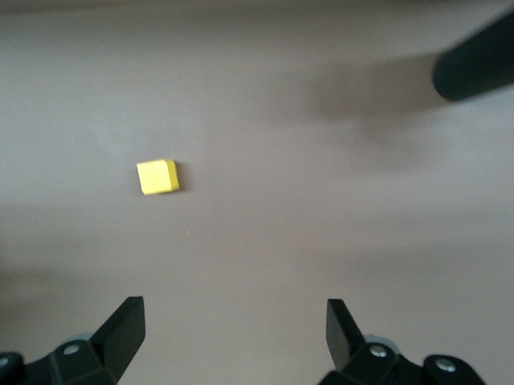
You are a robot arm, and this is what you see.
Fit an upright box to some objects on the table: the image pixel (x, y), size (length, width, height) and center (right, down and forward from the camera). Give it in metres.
1. yellow cube: [161, 176]; [0.057, 0.054, 0.048]; [-0.166, -0.028, 0.539] m

